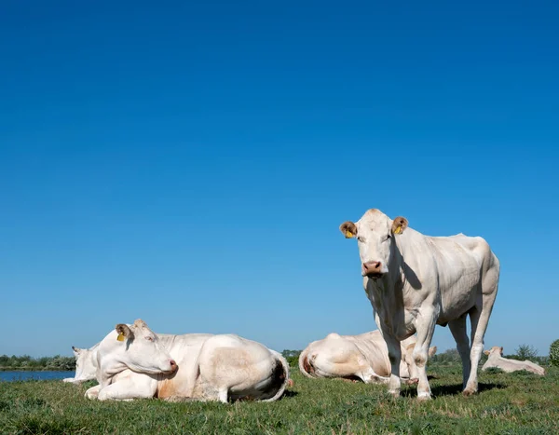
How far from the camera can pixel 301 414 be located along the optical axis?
7566 mm

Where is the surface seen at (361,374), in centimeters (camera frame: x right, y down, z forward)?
(206, 399, 1538)

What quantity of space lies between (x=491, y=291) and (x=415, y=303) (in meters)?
3.12

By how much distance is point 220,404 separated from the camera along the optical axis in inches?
370

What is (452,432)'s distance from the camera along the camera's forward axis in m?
6.34

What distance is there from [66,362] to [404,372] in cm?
1888

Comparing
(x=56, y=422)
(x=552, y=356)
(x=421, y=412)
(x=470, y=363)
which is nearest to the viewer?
(x=56, y=422)

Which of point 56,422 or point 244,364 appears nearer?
point 56,422

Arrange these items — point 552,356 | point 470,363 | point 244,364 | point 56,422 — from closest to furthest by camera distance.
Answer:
point 56,422 → point 244,364 → point 470,363 → point 552,356

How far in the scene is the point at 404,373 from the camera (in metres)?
15.5

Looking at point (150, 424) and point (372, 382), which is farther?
point (372, 382)

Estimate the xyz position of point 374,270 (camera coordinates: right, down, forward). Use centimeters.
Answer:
(153, 85, 972)

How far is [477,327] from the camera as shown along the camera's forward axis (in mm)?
12828

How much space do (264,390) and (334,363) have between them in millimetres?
5332

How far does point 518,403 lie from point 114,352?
6944 millimetres

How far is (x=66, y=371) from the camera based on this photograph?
26438 mm

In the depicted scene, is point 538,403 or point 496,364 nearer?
point 538,403

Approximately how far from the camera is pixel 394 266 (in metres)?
10.5

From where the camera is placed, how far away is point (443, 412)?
822 centimetres

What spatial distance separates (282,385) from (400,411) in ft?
10.9

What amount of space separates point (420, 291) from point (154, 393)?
16.4ft

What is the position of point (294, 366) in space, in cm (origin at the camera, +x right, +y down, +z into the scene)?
(60, 582, 2372)

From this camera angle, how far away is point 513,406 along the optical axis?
8844mm
